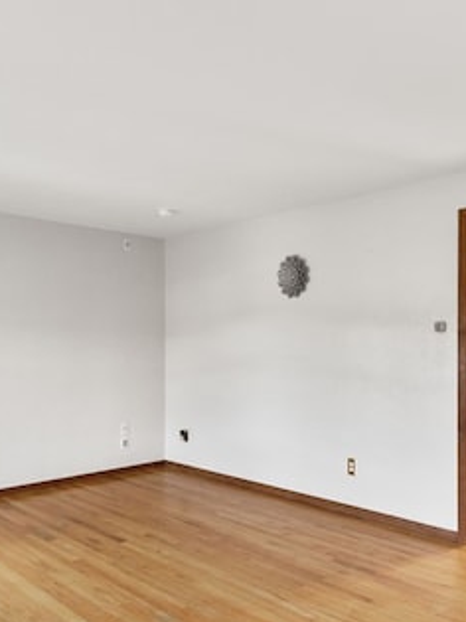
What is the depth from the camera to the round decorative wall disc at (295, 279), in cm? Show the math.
Edge pixels: (293, 254), (293, 298)
Actual span across the line of sight ≈ 37.3 cm
Span in pixels = 298 - 254 = 44 px
Focal length ≈ 580 px
Distance = focal length · actual span / span in pixels = 580 · 37.3 / 44 = 491.7 cm
